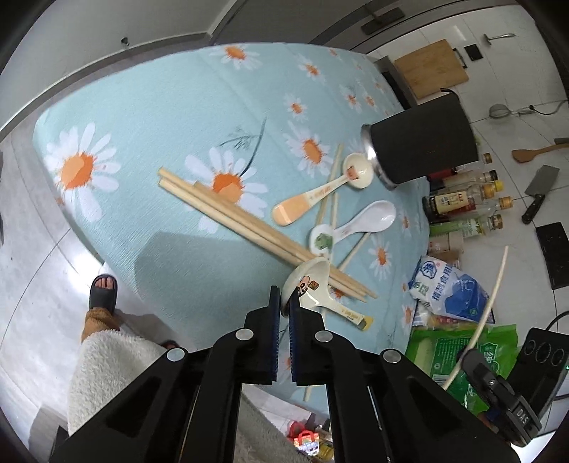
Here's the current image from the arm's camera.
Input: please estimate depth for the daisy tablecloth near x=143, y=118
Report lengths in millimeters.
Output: About 101 millimeters.
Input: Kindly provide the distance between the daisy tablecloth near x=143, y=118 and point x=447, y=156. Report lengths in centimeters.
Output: About 33.2 centimeters.
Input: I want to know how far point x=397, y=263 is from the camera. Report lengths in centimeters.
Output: About 29.1 centimeters.
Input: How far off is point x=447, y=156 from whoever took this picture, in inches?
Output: About 8.7 inches.
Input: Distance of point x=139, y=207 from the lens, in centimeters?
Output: About 9.8 centimeters.
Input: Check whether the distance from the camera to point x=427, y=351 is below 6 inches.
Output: No.
